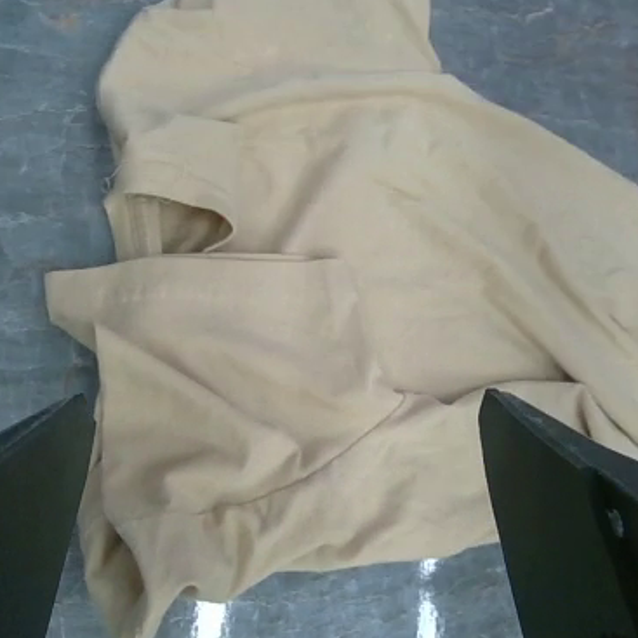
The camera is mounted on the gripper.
Does a 10 cm forward stroke of the gripper carry the fingertips past the tan cloth @ 357,247?
=> No.
Quick check: is the tan cloth @ 357,247 to the right of the end effector?
=> Yes.
